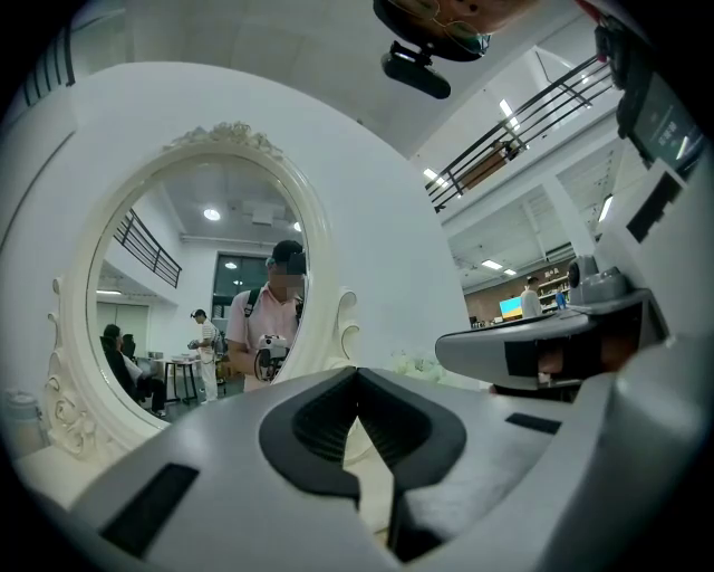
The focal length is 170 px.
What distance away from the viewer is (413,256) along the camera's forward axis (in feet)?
1.875

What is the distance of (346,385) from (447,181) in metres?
3.883

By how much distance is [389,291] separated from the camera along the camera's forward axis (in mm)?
453

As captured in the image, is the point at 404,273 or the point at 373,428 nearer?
the point at 373,428

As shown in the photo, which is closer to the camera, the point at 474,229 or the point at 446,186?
the point at 474,229

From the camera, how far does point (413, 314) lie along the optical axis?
0.475 m

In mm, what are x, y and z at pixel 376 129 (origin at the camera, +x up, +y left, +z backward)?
(3725, -516, -3147)

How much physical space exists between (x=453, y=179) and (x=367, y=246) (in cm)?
343.4

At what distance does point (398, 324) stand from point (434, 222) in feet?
2.080

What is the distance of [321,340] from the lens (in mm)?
280

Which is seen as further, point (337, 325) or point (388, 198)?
point (388, 198)

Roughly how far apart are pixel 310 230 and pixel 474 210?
2.956m

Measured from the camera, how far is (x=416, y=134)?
10.468 ft

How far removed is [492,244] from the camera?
10.079 ft

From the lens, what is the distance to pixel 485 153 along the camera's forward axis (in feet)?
6.924

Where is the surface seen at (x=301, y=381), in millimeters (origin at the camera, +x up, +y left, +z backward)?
(-55, 30, -86)

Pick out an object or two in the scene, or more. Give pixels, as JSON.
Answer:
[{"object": "mirror", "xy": [202, 280]}]

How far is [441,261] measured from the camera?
689 millimetres
